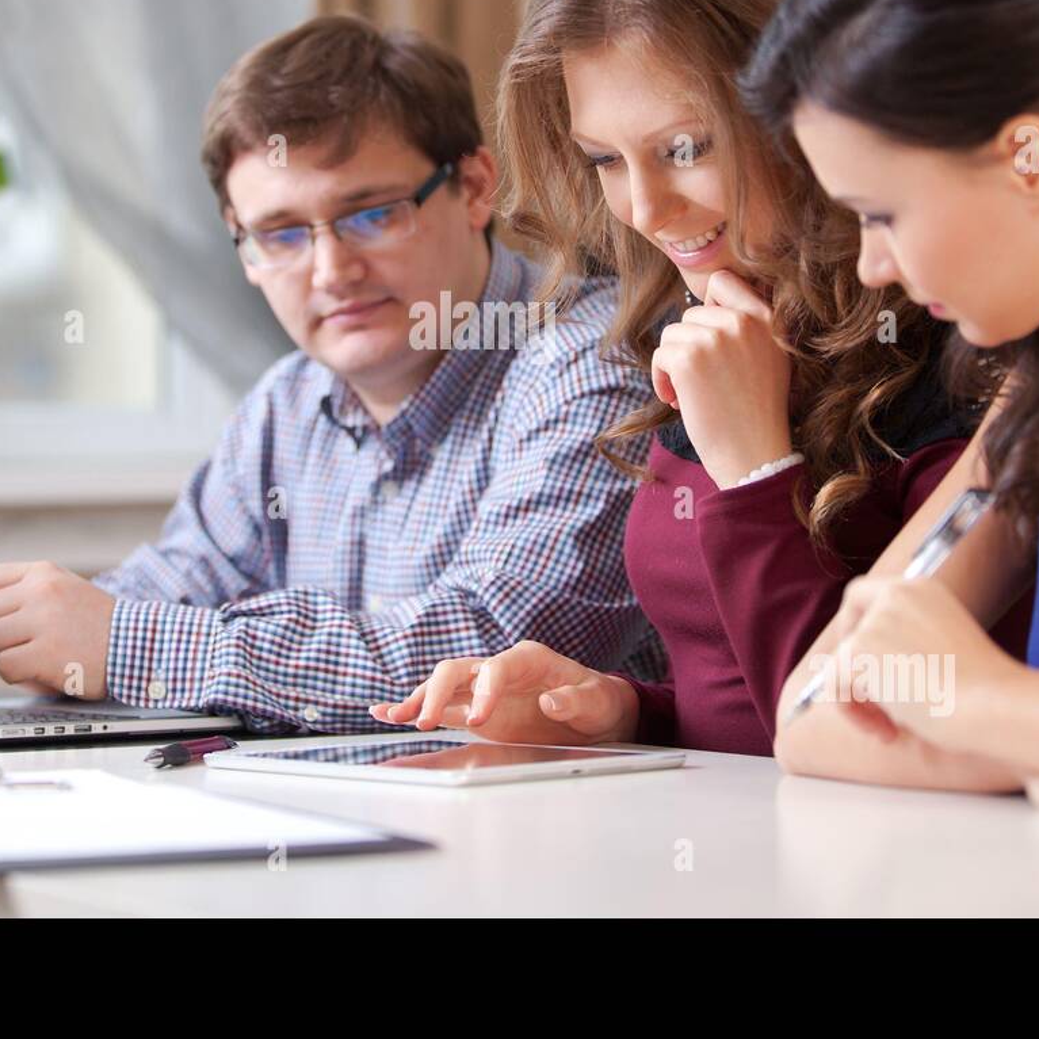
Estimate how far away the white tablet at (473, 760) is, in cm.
113.4
